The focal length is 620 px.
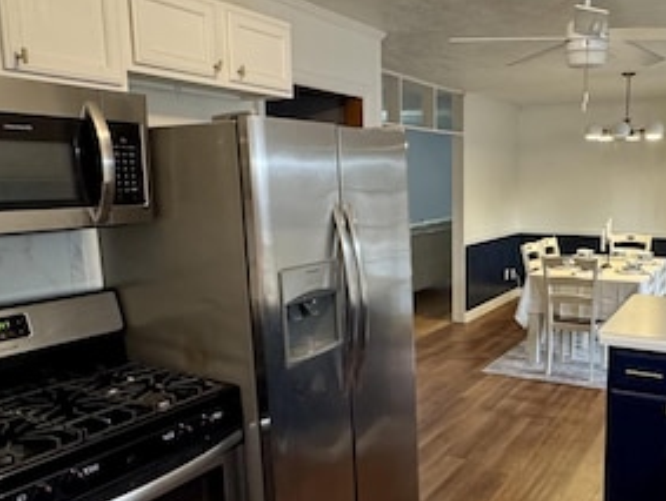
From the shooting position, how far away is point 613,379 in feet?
7.63

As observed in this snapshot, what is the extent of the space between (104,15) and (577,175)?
6296mm

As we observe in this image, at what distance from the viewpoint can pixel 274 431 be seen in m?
2.05

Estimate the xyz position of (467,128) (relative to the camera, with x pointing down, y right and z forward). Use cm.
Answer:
(-126, 143, 633)

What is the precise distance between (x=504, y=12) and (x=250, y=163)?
6.81ft

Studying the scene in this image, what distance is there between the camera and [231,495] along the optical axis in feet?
6.74

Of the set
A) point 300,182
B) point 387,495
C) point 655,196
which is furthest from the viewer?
point 655,196

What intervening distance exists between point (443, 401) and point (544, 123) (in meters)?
4.59

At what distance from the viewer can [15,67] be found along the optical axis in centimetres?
191

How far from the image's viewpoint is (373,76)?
12.8 ft

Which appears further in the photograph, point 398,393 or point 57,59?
point 398,393

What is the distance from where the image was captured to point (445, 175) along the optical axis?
21.7ft

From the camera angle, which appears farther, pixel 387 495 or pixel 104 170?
pixel 387 495

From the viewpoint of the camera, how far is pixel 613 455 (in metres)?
2.37

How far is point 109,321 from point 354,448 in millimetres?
970

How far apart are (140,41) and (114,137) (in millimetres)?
359

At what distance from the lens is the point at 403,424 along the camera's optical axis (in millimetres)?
2585

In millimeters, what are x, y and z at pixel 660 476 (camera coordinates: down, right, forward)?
(914, 1317, 2245)

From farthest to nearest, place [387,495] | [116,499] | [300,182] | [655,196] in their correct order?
[655,196]
[387,495]
[300,182]
[116,499]

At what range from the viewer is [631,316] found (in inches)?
99.8

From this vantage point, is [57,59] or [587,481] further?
[587,481]

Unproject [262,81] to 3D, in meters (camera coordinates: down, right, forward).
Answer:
(-0.66, -0.24, 2.58)

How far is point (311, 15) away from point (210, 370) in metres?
2.08
